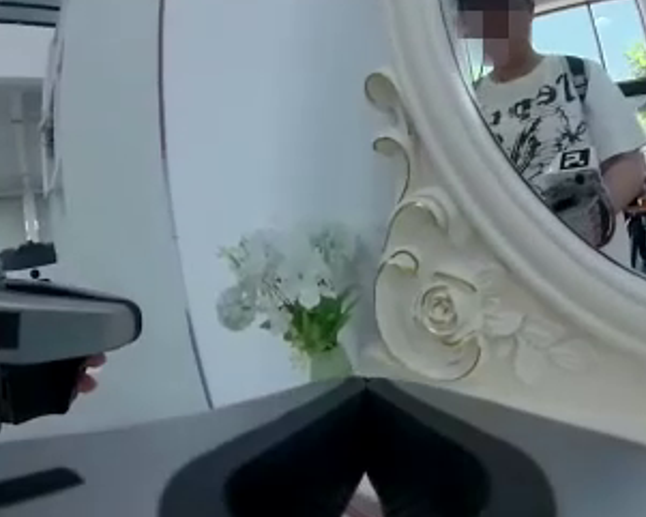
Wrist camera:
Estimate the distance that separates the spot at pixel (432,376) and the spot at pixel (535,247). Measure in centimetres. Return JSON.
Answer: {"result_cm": 16.7}
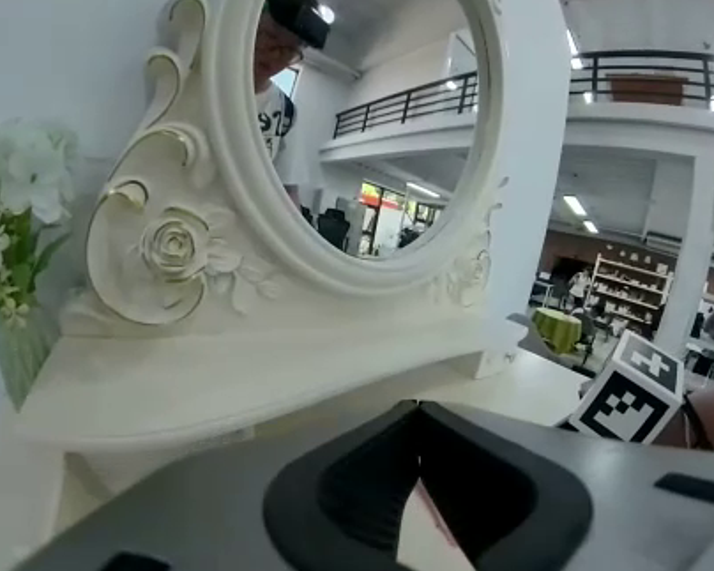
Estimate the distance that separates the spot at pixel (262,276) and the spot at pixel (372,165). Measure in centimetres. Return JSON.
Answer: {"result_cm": 491.1}
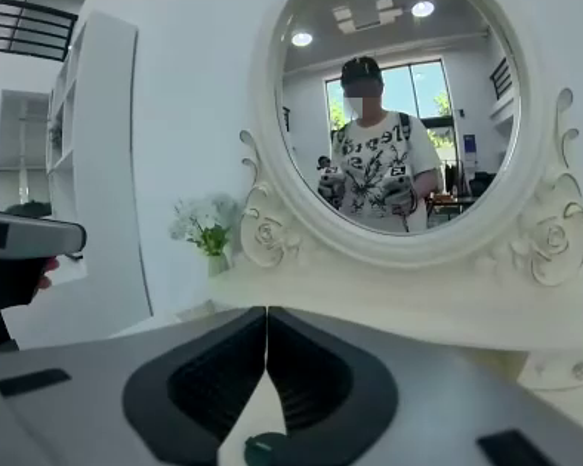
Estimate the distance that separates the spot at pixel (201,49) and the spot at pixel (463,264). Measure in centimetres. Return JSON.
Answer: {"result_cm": 83.3}
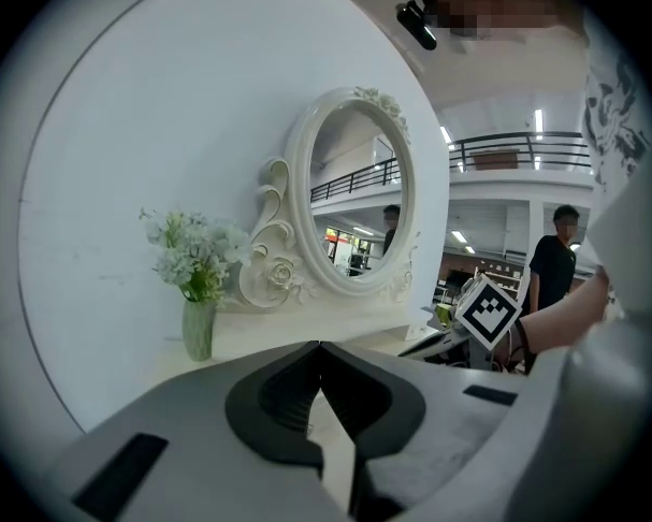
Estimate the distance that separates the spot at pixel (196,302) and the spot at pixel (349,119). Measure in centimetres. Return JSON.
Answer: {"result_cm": 60.6}
